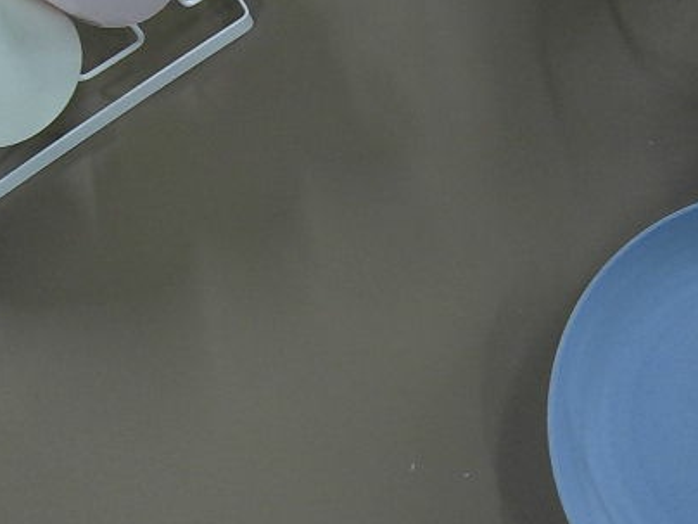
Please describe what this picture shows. The picture shows a plain grey-brown surface with part of a blue plate at the right edge and part of a white rack holding pale, rounded items in the upper left corner.
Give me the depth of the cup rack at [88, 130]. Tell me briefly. Somewhere near 43.6 centimetres.
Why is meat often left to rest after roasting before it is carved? Resting helps the meat to retain its juices when it is cut.
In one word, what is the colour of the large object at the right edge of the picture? Blue
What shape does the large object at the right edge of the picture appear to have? It appears to be round, although only part of it is in view.
